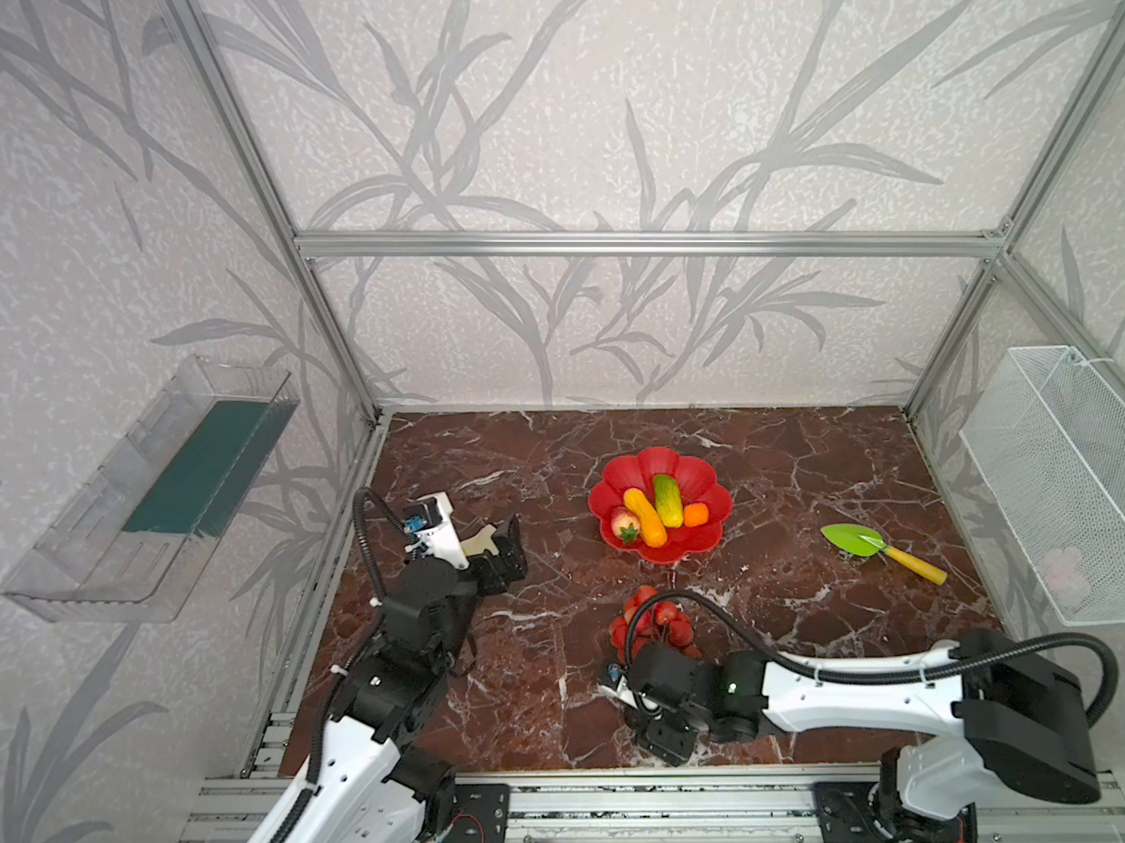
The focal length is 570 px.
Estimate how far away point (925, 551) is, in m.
1.025
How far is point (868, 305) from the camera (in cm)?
109.2
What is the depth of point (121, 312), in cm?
65.4
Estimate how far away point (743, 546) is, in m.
1.029
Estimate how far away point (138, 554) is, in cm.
63.5
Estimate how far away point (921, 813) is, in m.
0.626
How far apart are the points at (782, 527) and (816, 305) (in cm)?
43.1
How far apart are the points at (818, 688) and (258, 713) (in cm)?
85.2
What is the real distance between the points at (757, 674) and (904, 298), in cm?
82.8
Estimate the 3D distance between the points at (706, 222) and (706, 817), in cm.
90.6
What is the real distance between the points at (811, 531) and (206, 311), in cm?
101.9
